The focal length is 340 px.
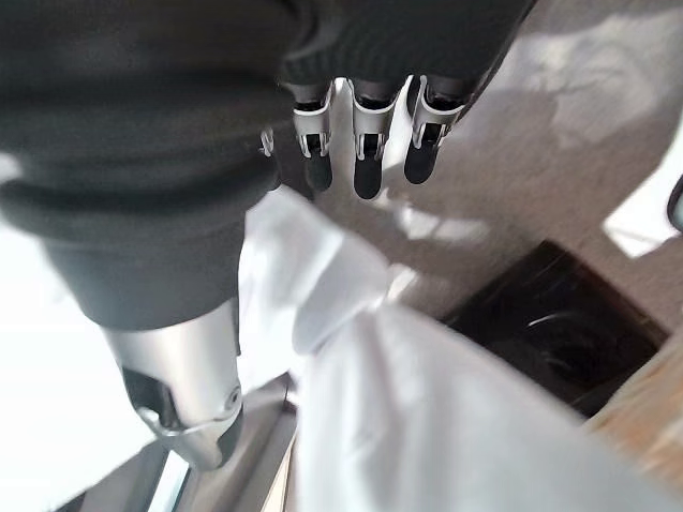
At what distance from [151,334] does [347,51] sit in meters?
0.07

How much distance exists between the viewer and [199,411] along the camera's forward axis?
0.252ft

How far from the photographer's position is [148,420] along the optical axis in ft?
0.24

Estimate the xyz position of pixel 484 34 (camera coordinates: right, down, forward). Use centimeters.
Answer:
(2.8, -4.3, 6.9)

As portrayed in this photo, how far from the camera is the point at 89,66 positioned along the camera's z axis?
3.9 cm

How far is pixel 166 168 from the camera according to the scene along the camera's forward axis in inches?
1.96

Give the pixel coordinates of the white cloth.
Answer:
(428,406)

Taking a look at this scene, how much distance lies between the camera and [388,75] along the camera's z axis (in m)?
0.08

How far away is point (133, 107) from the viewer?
4.3 centimetres

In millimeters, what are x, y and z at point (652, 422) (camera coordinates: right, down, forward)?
(145, 78, 159)

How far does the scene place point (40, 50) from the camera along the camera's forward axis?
3.6cm

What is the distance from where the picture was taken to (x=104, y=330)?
6.4 cm

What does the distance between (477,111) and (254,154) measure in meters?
0.44

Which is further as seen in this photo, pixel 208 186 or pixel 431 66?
pixel 431 66

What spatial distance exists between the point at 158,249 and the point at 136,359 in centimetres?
2.8

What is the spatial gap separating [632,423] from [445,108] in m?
0.17

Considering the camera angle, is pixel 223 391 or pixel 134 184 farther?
pixel 223 391
